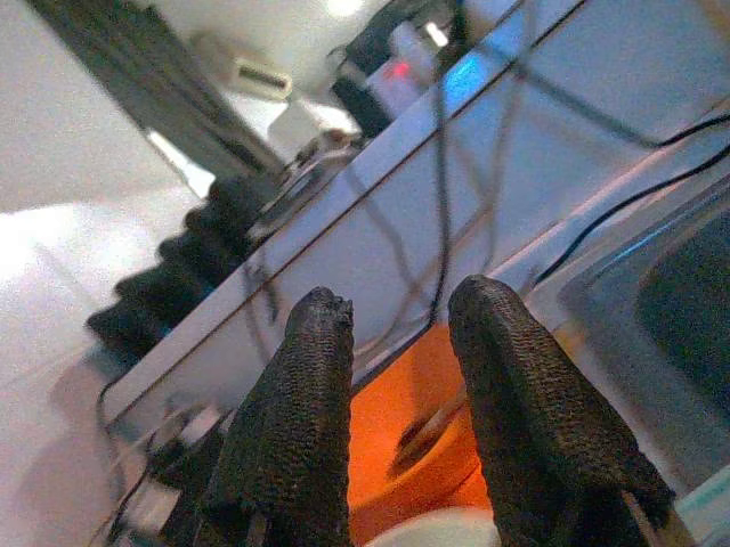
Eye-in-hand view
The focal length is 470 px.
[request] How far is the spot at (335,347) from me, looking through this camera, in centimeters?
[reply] I'd estimate 8.0 cm.
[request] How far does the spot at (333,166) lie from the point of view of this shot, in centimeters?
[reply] 47.9 cm, roughly.
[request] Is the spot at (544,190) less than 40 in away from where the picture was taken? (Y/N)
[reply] Y
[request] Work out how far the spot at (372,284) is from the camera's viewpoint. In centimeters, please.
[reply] Roughly 53.2 cm.
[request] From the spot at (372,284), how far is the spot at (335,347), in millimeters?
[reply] They're about 452 mm apart.
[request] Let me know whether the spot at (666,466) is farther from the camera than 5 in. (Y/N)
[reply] Y
